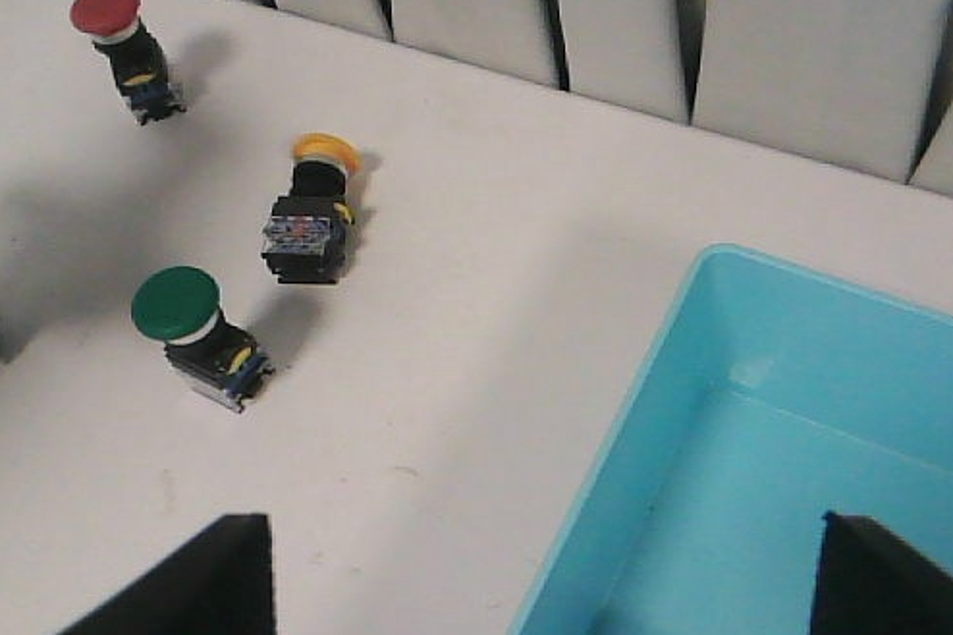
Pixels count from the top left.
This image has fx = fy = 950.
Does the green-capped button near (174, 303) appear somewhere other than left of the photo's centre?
no
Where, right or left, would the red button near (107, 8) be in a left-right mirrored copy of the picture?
right
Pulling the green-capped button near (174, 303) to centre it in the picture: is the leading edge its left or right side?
right
